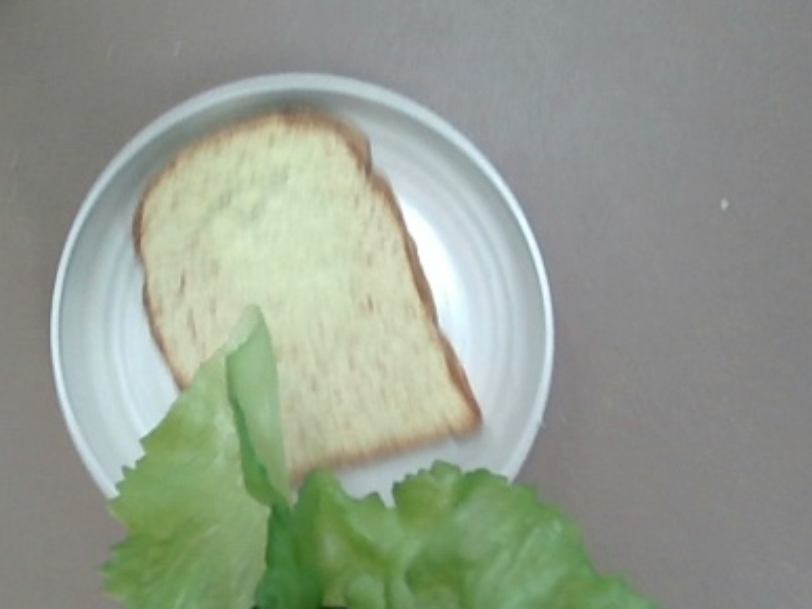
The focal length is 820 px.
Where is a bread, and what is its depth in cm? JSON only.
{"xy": [273, 213], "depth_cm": 31.6}
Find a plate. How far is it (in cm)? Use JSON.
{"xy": [464, 217], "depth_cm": 32.0}
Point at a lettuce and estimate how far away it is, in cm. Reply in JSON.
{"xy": [468, 584], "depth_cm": 15.9}
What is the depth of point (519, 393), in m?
0.317
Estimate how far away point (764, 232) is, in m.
0.318
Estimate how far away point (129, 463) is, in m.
0.329
